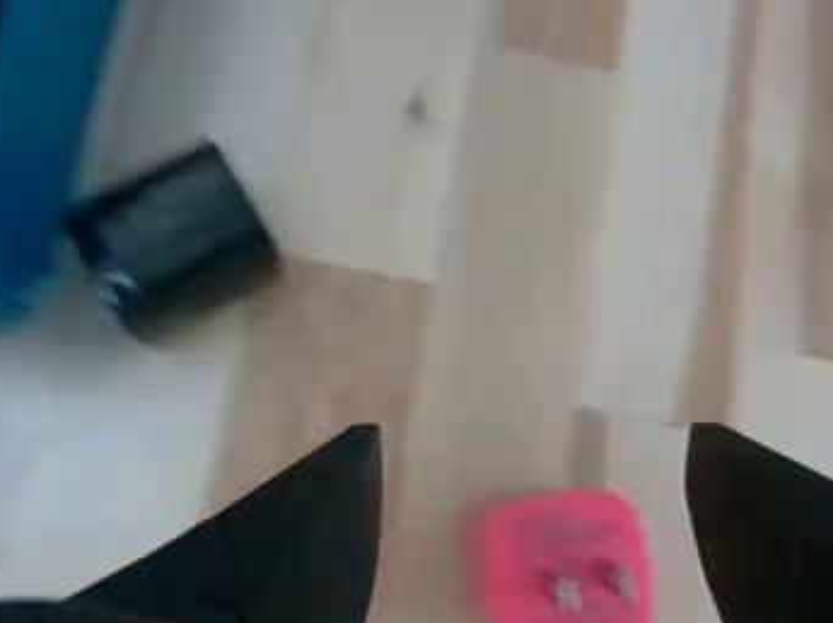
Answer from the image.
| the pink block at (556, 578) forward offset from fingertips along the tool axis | 4.0 cm |
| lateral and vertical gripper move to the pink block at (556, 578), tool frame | right: 0.7 cm; down: 5.2 cm |
